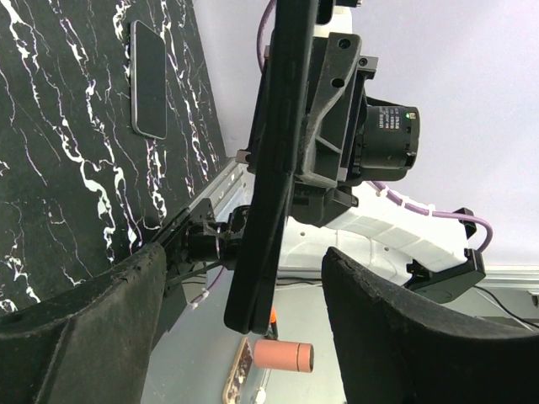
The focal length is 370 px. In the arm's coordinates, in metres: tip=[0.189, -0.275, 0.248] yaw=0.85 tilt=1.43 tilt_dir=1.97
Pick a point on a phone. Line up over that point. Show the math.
Phone: at (148, 56)
Going straight down, the gripper lands at: (242, 248)
Offset right in the image: about 0.233 m (measured in the arm's xy plane; from this camera angle, the point appears left of the landing spot)
Offset up in the image: about 0.290 m
Image right, in the arm's axes = (cos(yaw), sin(yaw)) = (cos(0.85), sin(0.85)) = (0.660, 0.751)
Image up, in the arm's axes = (-sin(yaw), cos(yaw)) = (-0.751, 0.660)
Move = offset right * image right + offset up * image up = 0.233 * (0.660, 0.751) + 0.290 * (-0.751, 0.660) = (-0.064, 0.366) m
New position = tip + move = (0.189, -0.275) + (-0.064, 0.366) = (0.125, 0.091) m
Length of the move = sqrt((-0.064)^2 + 0.366^2) = 0.372 m
Lined up to begin with (within 0.02 m)? 0.372 >= 0.02, so no
